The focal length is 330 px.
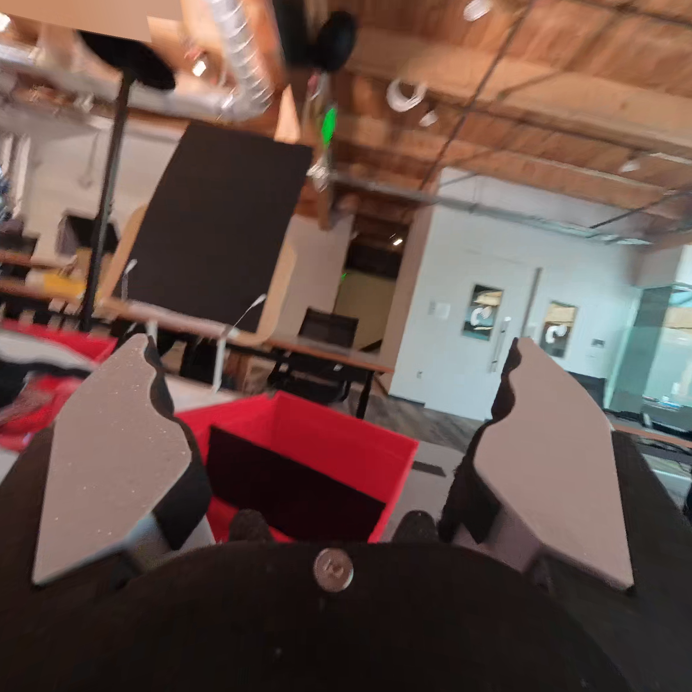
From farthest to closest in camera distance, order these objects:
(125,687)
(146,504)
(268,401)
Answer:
(268,401)
(146,504)
(125,687)

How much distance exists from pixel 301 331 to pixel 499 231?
3656 mm

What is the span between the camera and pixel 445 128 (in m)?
3.931

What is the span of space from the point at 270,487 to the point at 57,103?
18.283 ft

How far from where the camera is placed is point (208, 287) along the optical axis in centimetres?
61.2

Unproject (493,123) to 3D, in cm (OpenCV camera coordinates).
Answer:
(159.5, -243.5, 367.3)

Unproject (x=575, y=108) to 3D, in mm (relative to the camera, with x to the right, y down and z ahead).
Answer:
(1944, -2028, 2894)

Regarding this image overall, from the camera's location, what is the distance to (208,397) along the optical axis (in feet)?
2.206

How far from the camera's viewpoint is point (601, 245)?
15.962 feet

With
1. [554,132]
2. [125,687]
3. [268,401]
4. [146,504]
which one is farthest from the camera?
[554,132]

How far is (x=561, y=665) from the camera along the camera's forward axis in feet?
0.141

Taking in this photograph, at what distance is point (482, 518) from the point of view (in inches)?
2.72

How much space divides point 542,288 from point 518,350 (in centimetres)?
558.6

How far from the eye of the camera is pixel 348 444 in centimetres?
43.6

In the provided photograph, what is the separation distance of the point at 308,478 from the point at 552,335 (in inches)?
218.02

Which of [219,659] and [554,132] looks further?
[554,132]

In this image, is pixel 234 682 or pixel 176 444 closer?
pixel 234 682

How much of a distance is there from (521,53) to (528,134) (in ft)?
3.642

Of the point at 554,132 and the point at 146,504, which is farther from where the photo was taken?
the point at 554,132

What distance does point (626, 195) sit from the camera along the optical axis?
166.79 inches

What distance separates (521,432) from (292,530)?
299mm

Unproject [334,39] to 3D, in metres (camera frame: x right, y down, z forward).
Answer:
(-0.099, -2.253, 2.413)

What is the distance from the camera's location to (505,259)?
486.8 centimetres
